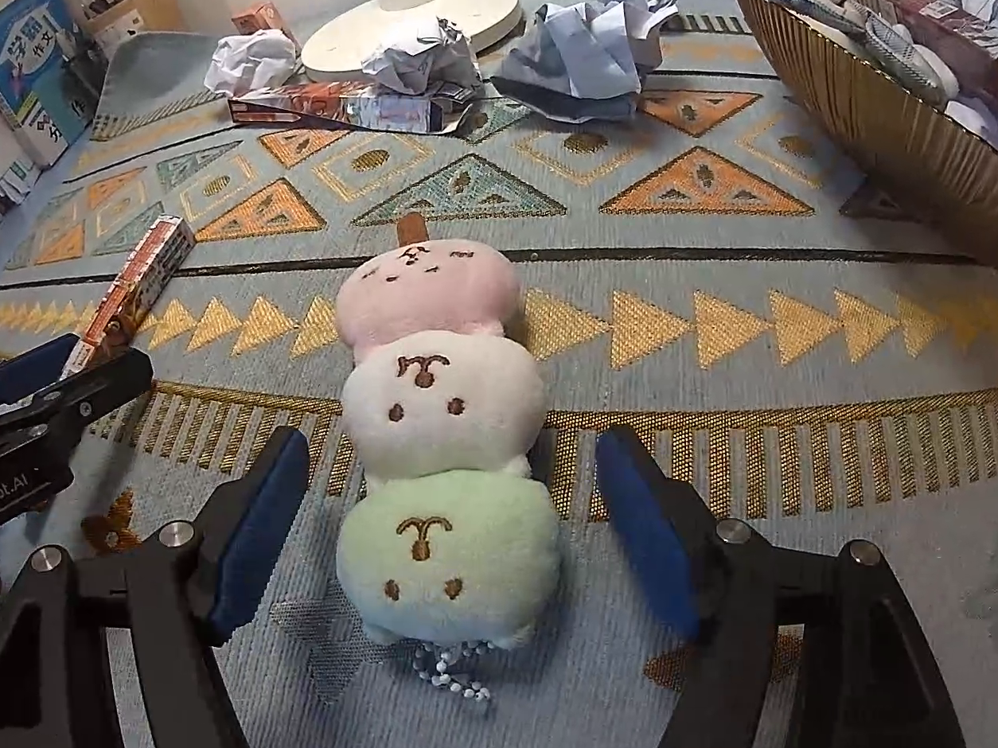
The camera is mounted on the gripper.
the soft toy at (433, 400) maximum length: 4.8cm
3D dist the soft toy at (433, 400) to the three-ball plush toy at (450, 543): 3.2cm
the three-ball plush toy at (450, 543) depth value: 8.8cm
the soft toy at (433, 400) camera depth: 10.7cm
